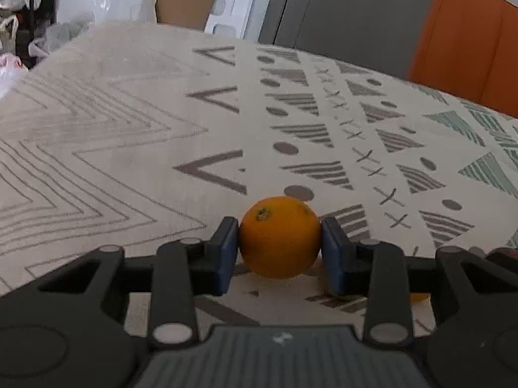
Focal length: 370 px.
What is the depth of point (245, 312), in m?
0.150
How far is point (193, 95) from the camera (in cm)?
28.1
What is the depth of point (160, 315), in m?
0.065
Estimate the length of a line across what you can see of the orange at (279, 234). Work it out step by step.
Real size ≈ 3.2 cm
Endpoints: (279, 196), (279, 278)
Size in pixels = 278 - 196 = 82 px
